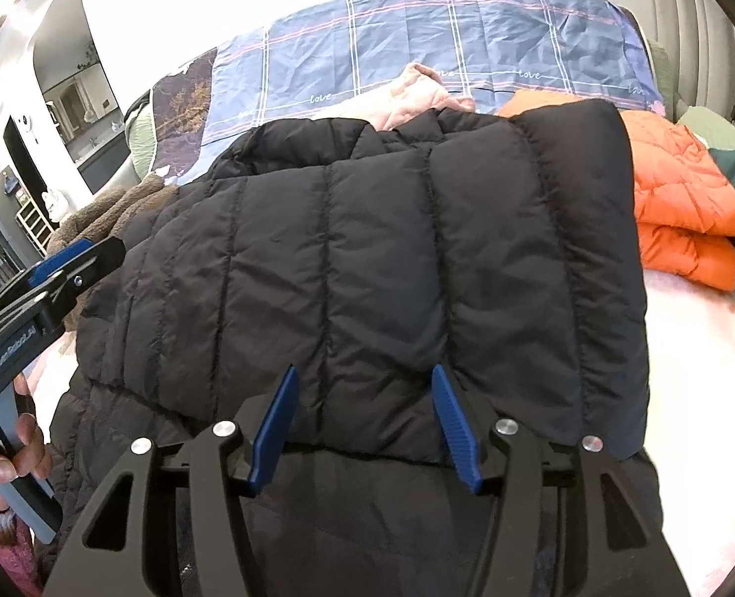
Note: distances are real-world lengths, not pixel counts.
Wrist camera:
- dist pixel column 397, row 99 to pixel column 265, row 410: 28 centimetres
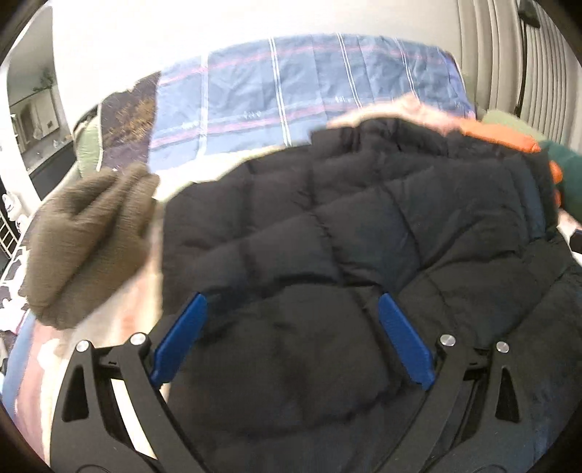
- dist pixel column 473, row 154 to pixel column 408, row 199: 17 centimetres
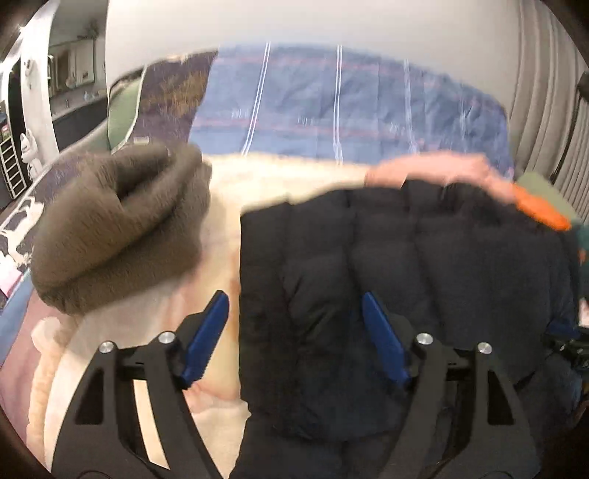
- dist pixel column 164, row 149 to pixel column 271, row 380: 30 centimetres
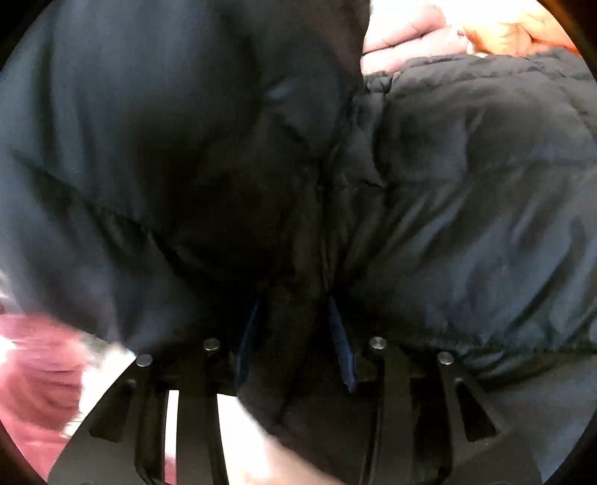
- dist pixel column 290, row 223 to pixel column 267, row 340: 7 centimetres
